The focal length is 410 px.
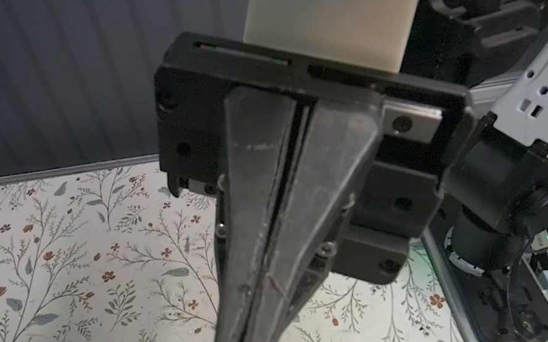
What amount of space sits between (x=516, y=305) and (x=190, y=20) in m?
0.503

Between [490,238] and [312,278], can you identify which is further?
[490,238]

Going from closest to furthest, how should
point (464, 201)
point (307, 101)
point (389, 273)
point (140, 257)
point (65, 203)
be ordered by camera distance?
point (307, 101) → point (389, 273) → point (464, 201) → point (140, 257) → point (65, 203)

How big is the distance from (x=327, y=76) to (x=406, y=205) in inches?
2.10

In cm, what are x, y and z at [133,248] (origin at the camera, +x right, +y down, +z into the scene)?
(-18.8, 9.6, 52.4)

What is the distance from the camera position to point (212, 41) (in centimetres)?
14.8

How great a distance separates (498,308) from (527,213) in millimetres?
106

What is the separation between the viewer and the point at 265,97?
5.06 inches

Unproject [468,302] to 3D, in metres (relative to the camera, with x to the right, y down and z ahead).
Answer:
(0.191, 0.126, 0.438)

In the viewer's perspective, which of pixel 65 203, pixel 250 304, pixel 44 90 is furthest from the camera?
pixel 44 90

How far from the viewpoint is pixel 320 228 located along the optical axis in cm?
11.2

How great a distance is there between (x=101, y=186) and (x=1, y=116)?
0.225 m

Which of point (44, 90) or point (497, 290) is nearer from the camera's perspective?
point (497, 290)

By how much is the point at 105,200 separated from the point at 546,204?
20.38 inches

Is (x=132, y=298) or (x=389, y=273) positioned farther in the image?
(x=132, y=298)

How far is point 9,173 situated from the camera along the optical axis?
73.2cm

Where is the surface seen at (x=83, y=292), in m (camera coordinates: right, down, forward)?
(-0.238, 0.141, 0.475)

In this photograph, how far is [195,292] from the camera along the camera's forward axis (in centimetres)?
46.8

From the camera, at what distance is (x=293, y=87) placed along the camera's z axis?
13.2cm

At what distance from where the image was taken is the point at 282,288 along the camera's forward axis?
102mm

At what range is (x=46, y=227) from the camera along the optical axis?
56.3 cm

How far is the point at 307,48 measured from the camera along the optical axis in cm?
14.1

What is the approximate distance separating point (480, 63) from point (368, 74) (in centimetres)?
10.3
